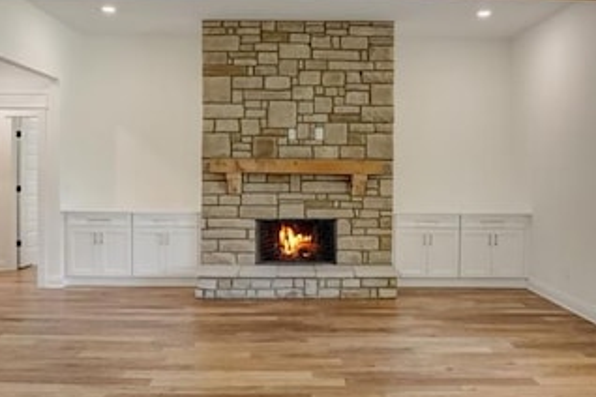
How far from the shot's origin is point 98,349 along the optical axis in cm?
397

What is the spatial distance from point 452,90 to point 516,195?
1.45 meters

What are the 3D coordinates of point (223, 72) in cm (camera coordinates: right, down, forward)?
(-80, -138, 576)

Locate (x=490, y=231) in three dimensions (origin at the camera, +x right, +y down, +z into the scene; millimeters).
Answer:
(2160, 361, 6061)

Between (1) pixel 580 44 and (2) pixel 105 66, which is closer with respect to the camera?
(1) pixel 580 44

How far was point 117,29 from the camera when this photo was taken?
5.95m

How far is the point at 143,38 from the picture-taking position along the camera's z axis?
627 centimetres

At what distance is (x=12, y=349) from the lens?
3959mm

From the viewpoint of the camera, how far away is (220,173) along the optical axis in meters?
5.82

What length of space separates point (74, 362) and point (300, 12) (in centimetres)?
380

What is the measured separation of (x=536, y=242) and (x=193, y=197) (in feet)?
12.9

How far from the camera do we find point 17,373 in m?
3.48

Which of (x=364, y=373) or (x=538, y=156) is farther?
(x=538, y=156)

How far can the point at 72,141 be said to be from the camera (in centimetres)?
618

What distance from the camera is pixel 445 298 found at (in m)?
5.60

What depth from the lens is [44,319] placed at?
15.6 feet

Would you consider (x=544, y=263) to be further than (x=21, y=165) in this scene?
No

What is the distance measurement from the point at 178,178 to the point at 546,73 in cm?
423

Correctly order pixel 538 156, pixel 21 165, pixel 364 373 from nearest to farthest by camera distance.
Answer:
pixel 364 373, pixel 538 156, pixel 21 165

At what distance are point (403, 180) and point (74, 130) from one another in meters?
3.91

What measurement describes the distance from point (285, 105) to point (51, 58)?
2.49m

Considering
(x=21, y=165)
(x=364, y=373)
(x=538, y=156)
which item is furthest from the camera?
(x=21, y=165)

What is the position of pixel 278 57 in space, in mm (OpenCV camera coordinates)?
(-216, -1538, 5761)
